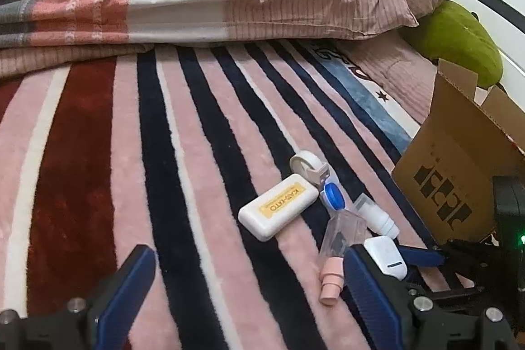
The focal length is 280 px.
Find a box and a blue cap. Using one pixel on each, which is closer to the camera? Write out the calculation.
Box: at (465, 144), depth ≈ 22.8 cm
Blue cap: at (332, 191), depth ≈ 26.8 cm
Compare the depths: 22.8 < 26.8
Answer: box
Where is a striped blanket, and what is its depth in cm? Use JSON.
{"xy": [23, 189], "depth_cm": 19.0}
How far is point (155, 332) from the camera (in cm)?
15.6
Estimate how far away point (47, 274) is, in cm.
15.4
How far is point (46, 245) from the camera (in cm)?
16.8
